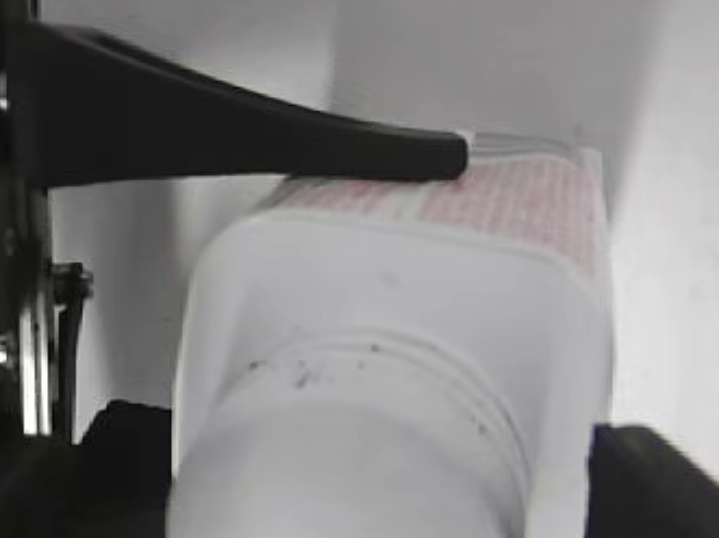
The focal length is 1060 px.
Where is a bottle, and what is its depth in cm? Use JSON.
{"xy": [396, 356], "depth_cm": 10.7}
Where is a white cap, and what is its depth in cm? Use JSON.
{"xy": [348, 508], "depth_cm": 9.9}
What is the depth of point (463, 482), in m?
0.098
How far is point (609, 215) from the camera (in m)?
0.214
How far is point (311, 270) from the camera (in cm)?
11.7
